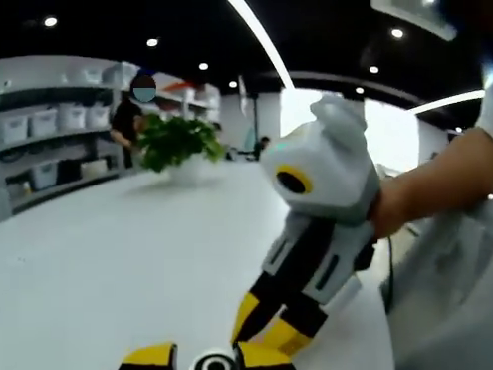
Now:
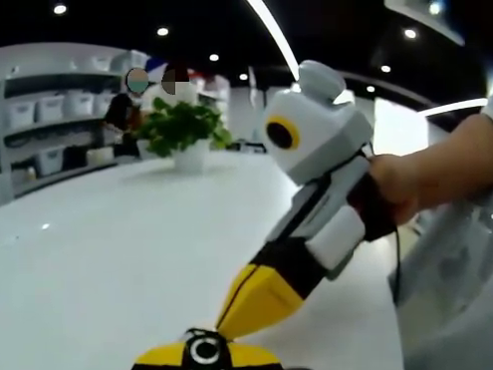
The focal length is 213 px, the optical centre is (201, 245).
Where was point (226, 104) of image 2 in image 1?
[216, 112]
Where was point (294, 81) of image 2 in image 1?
[283, 86]
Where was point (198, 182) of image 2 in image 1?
[194, 196]
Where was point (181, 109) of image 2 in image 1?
[175, 123]
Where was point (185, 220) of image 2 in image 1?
[186, 240]
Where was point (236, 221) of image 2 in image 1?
[234, 239]
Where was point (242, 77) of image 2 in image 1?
[231, 84]
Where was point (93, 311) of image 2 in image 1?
[107, 335]
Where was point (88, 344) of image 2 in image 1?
[107, 366]
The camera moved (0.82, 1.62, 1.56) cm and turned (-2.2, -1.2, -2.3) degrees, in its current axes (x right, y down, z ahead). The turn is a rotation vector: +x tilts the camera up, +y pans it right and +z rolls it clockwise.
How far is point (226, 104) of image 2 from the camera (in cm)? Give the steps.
Match in image 1: (216, 112)
Lens distortion: too large to triangulate
Estimated depth: about 399.9 cm
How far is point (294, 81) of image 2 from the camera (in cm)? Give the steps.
Match in image 1: (283, 86)
Lens distortion: too large to triangulate
Estimated depth: about 365.3 cm
